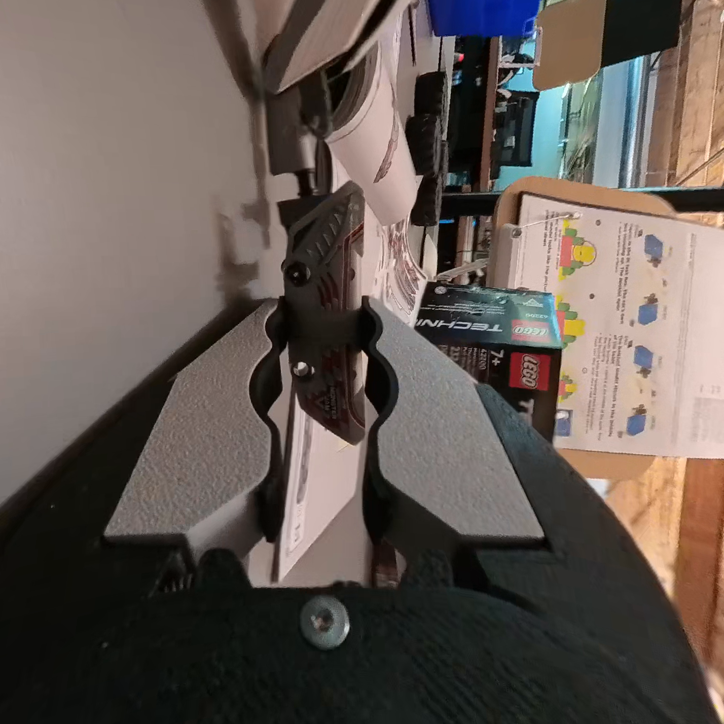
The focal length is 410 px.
What's nearer the camera in this picture, the point at (698, 587) or the point at (649, 423)? Reply in plain English. the point at (649, 423)
Distance from camera: which is greater, the point at (90, 543) or the point at (585, 286)? Reply in plain English. It's the point at (585, 286).
Which one is more in the foreground, the point at (548, 536) or the point at (576, 289)? Reply in plain English. It's the point at (548, 536).
